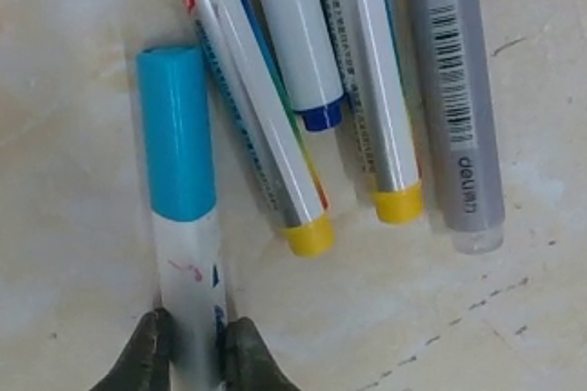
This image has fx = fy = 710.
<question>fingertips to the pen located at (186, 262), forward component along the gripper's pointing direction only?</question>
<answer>0.2 in.</answer>
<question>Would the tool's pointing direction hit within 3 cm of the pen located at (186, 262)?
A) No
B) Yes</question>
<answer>B</answer>
